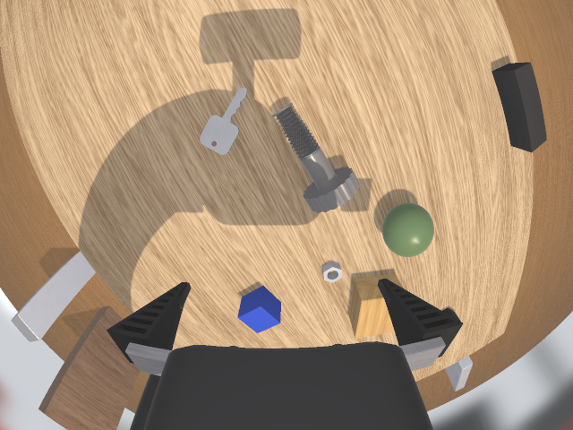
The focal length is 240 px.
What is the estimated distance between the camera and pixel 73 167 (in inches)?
6.70

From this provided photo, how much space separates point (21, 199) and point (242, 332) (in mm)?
2114

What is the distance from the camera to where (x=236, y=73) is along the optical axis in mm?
147

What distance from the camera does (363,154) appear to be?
17.1 centimetres

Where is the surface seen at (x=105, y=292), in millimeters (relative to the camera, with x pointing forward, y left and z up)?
(1319, 1295, -553)

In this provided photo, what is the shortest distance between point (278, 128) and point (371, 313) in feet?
0.57

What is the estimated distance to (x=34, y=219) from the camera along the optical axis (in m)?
1.08

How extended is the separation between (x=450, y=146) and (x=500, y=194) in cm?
9.6

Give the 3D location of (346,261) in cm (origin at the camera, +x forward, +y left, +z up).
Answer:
(21.0, -5.5, -4.2)

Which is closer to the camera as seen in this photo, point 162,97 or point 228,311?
point 162,97

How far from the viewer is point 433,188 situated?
7.13 inches

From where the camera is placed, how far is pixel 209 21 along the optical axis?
128 mm

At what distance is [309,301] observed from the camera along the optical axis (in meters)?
0.23

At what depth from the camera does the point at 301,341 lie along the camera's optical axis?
0.853ft

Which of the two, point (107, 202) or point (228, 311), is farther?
point (228, 311)

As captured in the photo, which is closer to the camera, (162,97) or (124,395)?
(162,97)

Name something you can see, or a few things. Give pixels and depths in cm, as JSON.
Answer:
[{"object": "ball", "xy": [407, 229], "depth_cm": 15.5}, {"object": "cube", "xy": [260, 310], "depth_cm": 19.8}, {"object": "nut", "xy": [334, 275], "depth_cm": 21.2}, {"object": "bolt", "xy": [317, 166], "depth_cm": 14.8}, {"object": "block", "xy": [370, 307], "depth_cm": 19.3}, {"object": "key", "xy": [223, 127], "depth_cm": 16.0}]

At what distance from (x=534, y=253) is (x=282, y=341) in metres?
2.29
